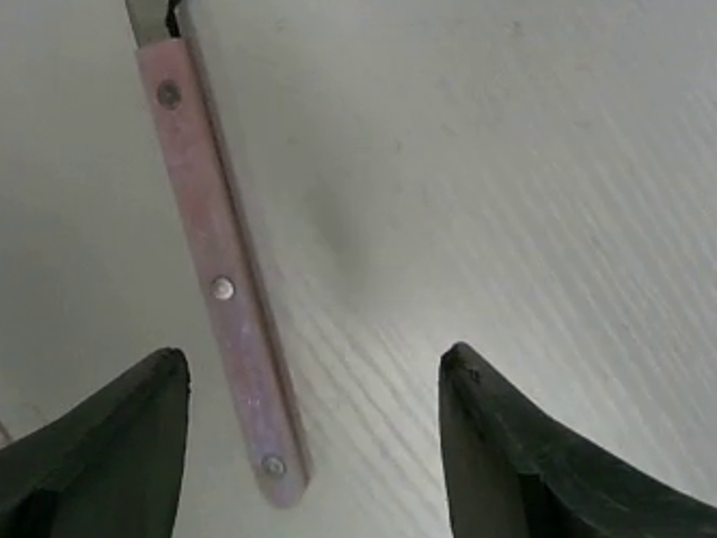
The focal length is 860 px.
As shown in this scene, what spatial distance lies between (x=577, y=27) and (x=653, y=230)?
0.046 meters

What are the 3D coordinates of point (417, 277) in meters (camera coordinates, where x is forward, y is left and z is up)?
(0.195, -0.013, -0.002)

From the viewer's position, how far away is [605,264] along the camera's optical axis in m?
0.186

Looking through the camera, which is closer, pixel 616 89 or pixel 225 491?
pixel 616 89

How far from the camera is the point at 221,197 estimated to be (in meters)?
0.197

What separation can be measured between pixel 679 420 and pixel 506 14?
0.318 ft

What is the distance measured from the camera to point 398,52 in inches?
7.22

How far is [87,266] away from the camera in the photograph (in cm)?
20.9

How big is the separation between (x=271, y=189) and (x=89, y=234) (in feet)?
0.158

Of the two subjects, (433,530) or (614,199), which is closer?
(614,199)

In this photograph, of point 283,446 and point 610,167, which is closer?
point 610,167

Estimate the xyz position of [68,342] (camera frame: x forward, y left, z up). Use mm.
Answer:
(215, 74, -19)

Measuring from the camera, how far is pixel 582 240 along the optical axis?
18.6 centimetres

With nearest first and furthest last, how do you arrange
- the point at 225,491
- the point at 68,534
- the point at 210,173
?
the point at 68,534
the point at 210,173
the point at 225,491

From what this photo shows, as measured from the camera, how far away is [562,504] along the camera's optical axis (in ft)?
0.263

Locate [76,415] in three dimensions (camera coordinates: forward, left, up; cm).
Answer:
(10.9, 3.6, -1.9)

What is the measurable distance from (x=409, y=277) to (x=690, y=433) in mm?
72

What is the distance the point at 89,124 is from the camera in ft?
0.657

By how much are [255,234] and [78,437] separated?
10.3 cm

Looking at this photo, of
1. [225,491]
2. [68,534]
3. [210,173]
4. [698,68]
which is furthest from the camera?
[225,491]

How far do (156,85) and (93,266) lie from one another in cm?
4.9

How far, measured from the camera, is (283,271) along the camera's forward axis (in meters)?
0.200

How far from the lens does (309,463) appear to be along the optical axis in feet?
0.695
